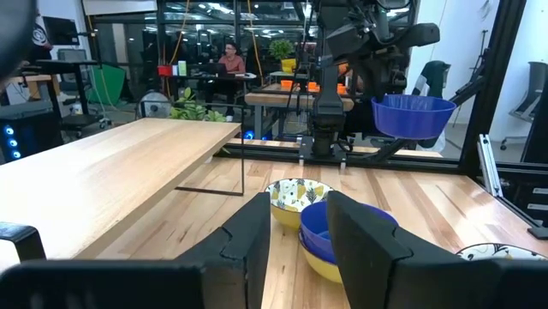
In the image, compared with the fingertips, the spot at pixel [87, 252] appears lower.
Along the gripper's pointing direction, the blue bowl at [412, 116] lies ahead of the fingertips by 30.0 centimetres.
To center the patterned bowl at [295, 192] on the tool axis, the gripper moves 2.5 centimetres to the right and 17.9 centimetres down.
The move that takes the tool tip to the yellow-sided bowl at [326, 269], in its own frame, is 4.6 centimetres to the right, 16.7 centimetres down and 15.1 centimetres forward.
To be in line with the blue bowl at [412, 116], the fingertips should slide 18.7 centimetres to the right.
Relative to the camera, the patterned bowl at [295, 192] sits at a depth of 50.8 centimetres.
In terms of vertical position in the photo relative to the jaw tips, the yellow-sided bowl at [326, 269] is further down.
